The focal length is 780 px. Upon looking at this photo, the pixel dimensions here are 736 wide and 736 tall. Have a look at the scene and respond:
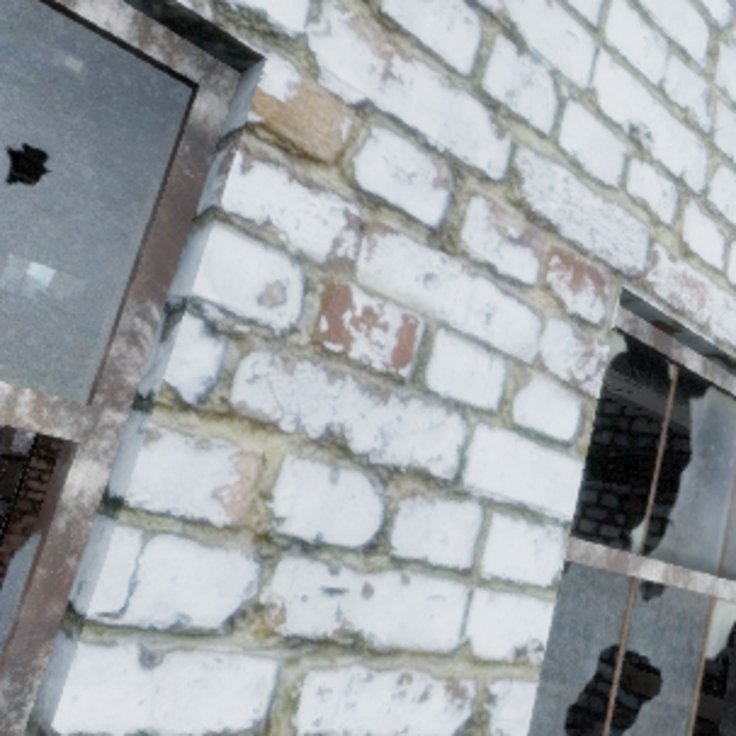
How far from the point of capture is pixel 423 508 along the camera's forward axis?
2.37 metres

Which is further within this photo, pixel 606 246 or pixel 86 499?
pixel 606 246

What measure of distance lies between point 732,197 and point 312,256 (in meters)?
2.25

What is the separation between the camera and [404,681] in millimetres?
2339

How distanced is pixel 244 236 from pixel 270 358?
0.32m

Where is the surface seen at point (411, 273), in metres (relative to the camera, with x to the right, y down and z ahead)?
(0.14, -0.28, 2.33)

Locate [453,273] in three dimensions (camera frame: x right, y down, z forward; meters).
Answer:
(0.28, -0.30, 2.42)

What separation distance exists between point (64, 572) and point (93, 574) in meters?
0.11

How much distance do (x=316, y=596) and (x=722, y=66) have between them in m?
2.85

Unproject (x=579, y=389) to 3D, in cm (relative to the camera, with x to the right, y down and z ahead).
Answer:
(78, 8, 279)

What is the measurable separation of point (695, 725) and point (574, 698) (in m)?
2.03

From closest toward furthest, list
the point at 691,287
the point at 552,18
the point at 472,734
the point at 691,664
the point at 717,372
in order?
1. the point at 472,734
2. the point at 552,18
3. the point at 691,287
4. the point at 717,372
5. the point at 691,664

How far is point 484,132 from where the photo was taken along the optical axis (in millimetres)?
2487

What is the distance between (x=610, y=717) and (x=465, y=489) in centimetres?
1039

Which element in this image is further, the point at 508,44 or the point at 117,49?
the point at 508,44

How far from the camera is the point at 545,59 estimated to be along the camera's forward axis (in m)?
2.65

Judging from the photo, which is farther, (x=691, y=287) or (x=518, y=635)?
(x=691, y=287)

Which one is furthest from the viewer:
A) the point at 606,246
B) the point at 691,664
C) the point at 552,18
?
the point at 691,664

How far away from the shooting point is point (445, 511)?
7.94 feet

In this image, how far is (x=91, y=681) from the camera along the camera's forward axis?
1.82 m

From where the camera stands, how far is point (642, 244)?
2.99m

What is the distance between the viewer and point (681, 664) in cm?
1052

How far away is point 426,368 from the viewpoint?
93.1 inches
